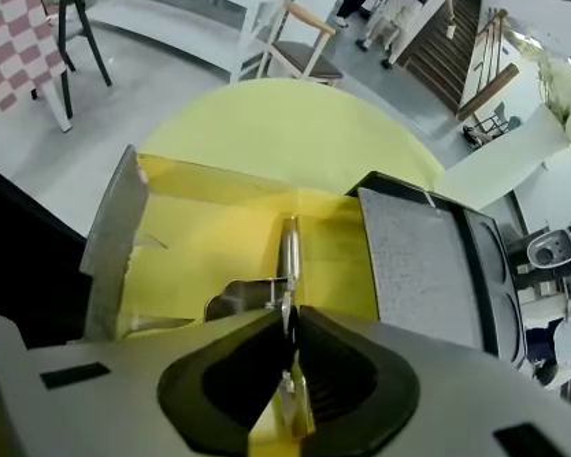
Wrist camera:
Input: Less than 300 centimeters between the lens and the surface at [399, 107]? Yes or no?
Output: yes
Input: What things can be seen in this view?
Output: There are black gripper fingers, a yellow-lined box with metallic items in it, a black-rimmed tray, a round table, chairs, a checkered cloth and some stairs.
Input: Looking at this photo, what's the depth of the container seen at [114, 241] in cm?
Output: about 11.5 centimeters
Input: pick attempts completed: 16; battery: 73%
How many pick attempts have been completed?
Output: 16 pick attempts have been completed.
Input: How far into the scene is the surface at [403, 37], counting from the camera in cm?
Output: about 219.5 centimeters
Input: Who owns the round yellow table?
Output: Can't tell from the photo.
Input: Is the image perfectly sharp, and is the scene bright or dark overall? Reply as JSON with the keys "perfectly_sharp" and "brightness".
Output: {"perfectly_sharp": false, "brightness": "bright"}
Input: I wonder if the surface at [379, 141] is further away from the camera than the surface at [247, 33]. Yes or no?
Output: no
